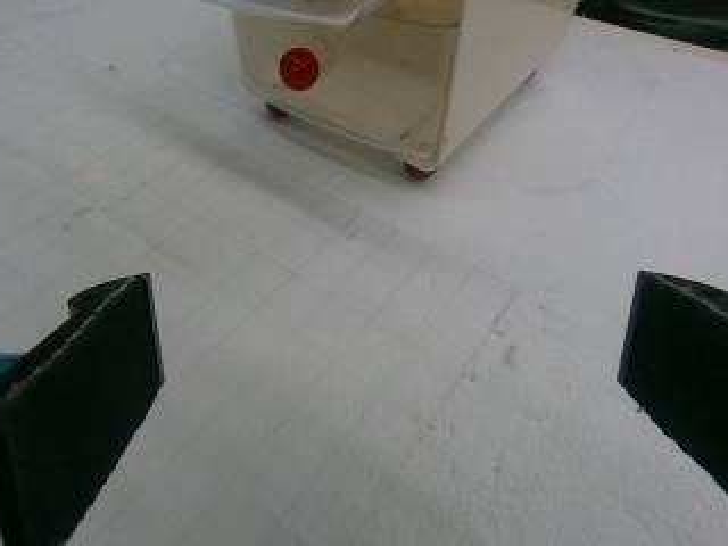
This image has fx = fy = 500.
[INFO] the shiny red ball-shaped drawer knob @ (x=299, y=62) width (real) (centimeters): 1.6
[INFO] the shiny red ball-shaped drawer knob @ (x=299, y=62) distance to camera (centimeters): 20.2
